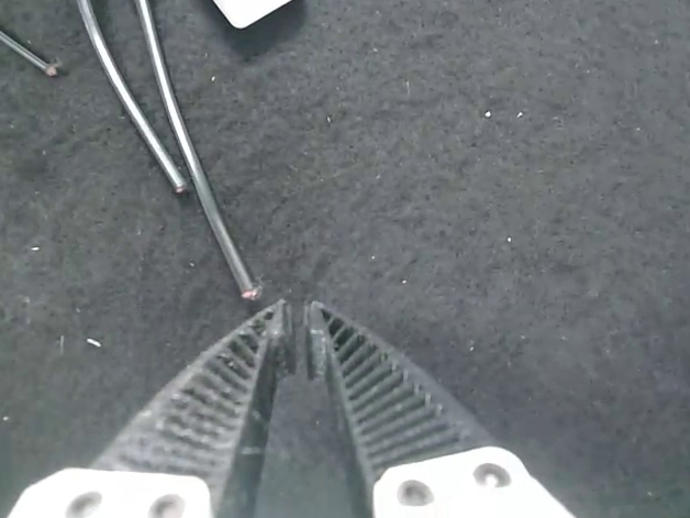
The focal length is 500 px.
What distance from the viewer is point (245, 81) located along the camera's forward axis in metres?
0.174

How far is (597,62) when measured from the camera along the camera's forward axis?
0.176 meters

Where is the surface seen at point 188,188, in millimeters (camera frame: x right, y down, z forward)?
(-53, -24, 168)

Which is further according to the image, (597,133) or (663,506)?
(597,133)

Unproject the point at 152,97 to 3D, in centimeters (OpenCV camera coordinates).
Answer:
(-6.7, -5.6, 17.3)

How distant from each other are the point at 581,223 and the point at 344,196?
0.079 meters

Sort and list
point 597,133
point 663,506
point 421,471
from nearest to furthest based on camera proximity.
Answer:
point 421,471
point 663,506
point 597,133

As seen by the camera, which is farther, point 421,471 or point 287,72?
point 287,72

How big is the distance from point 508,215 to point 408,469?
0.108 m

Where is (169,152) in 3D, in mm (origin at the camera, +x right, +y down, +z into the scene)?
(-60, -36, 170)

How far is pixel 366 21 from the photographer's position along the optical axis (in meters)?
0.178

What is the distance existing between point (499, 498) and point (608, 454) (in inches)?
3.93

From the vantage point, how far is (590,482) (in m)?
0.152

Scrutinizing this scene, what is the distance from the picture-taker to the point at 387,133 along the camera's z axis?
0.560 feet

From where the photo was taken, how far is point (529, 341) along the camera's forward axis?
6.24 inches

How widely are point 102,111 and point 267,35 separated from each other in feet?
0.208

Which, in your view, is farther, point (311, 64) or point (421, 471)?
point (311, 64)

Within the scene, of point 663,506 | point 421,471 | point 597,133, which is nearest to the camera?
point 421,471

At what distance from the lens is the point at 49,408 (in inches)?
6.16

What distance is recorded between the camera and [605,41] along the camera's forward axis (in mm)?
177

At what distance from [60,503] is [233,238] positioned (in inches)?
4.07

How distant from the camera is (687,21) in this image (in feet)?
0.586
